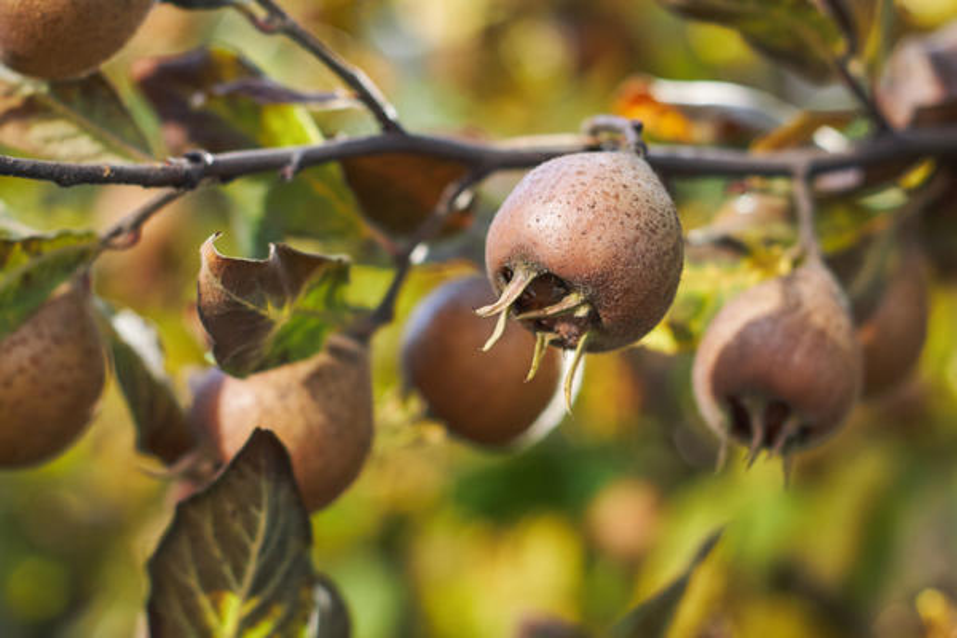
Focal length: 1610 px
In this picture, how far from the camera is the leaf @ [246, 128]? Answer in centimetres.
Answer: about 36.2 cm
The medlar fruit @ [586, 252]: more than 15 cm from the lens or not?
Answer: yes
What is the Euclidean distance between the curled leaf @ [270, 305] and pixel [32, 442]? Answer in centimetres.
Answer: about 6.8 cm
Give me the range from the camera to the curled leaf @ [270, 305]. Answer in centimetres.
Answer: about 30.7 cm
Estimate, in the real 3D scene, the distance from the leaf @ [246, 128] to the thin twig @ [409, 252]. Answer in centimetres.
Answer: about 4.7 cm
Any idea how far the medlar fruit @ [586, 252] is from pixel [214, 413]? Answer in centimetres.
Answer: about 9.6 cm
How much distance separates the camera from the thin twig @ [409, 252]? Answer in centimetres.
Answer: about 35.3 cm
Report the depth value at pixel [519, 423]. Answer in centimetres.
Answer: about 40.3 cm
